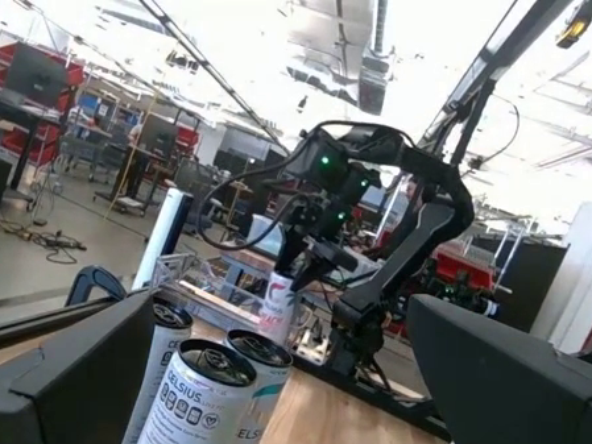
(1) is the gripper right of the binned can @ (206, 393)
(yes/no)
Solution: Yes
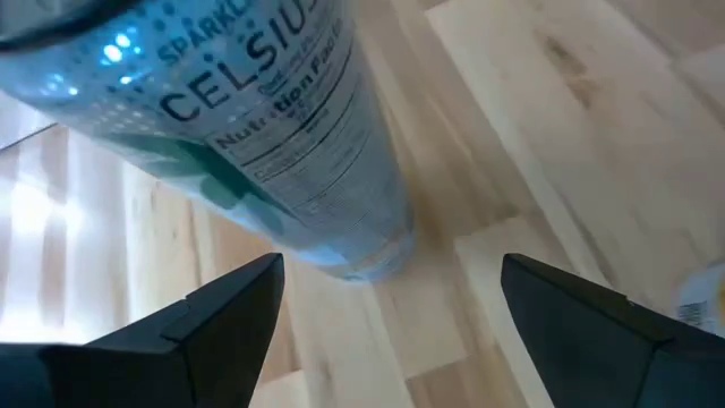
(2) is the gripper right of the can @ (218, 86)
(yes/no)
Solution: Yes
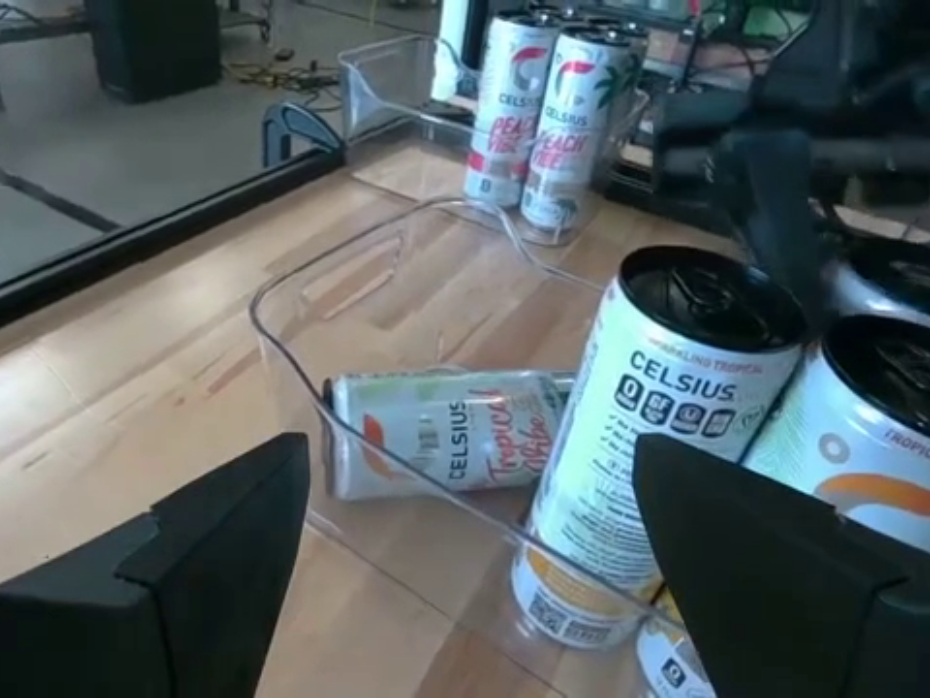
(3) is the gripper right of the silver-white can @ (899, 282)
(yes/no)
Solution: No
